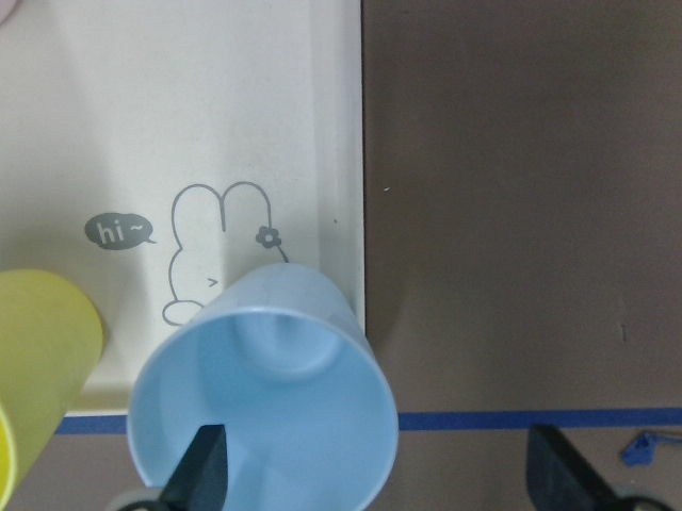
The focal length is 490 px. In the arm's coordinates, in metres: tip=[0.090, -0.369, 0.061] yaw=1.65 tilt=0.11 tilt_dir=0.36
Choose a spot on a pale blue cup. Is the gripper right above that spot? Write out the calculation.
Pale blue cup: pixel (266, 405)
Going straight down, the gripper lands at: (381, 434)
Offset right in the image ≈ -0.043 m
Offset up in the image ≈ -0.012 m, ignoring height (the point only appears above the landing spot because of the viewpoint)
Image right, in the arm's axes = (cos(yaw), sin(yaw)) = (cos(1.65), sin(1.65)) = (-0.079, 0.997)
Image up, in the arm's axes = (-sin(yaw), cos(yaw)) = (-0.997, -0.079)
Move = offset right × image right + offset up × image up = -0.043 × (-0.079, 0.997) + (-0.012) × (-0.997, -0.079) = (0.015, -0.042) m
Target = tip + move = (0.090, -0.369) + (0.015, -0.042) = (0.105, -0.411) m
Length of the move = √(0.015² + (-0.042)²) = 0.045 m
Lined up (within 0.02 m)? 0.045 ≥ 0.02, so no
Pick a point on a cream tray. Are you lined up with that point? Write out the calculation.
Cream tray: pixel (266, 116)
Going straight down, the gripper lands at: (381, 434)
Offset right in the image ≈ -0.040 m
Offset up in the image ≈ 0.104 m
Image right, in the arm's axes = (cos(yaw), sin(yaw)) = (cos(1.65), sin(1.65)) = (-0.079, 0.997)
Image up, in the arm's axes = (-sin(yaw), cos(yaw)) = (-0.997, -0.079)
Move = offset right × image right + offset up × image up = -0.040 × (-0.079, 0.997) + 0.104 × (-0.997, -0.079) = (-0.101, -0.048) m
Target = tip + move = (0.090, -0.369) + (-0.101, -0.048) = (-0.011, -0.417) m
Length of the move = √((-0.101)² + (-0.048)²) = 0.112 m
Lined up (within 0.02 m)? 0.112 ≥ 0.02, so no
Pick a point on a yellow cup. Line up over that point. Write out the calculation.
Yellow cup: pixel (42, 350)
Going straight down, the gripper lands at: (381, 434)
Offset right in the image ≈ -0.112 m
Offset up in the image ≈ 0.027 m
Image right, in the arm's axes = (cos(yaw), sin(yaw)) = (cos(1.65), sin(1.65)) = (-0.079, 0.997)
Image up, in the arm's axes = (-sin(yaw), cos(yaw)) = (-0.997, -0.079)
Move = offset right × image right + offset up × image up = -0.112 × (-0.079, 0.997) + 0.027 × (-0.997, -0.079) = (-0.018, -0.114) m
Target = tip + move = (0.090, -0.369) + (-0.018, -0.114) = (0.072, -0.483) m
Length of the move = √((-0.018)² + (-0.114)²) = 0.115 m
Already lined up (within 0.02 m)? 0.115 ≥ 0.02, so no
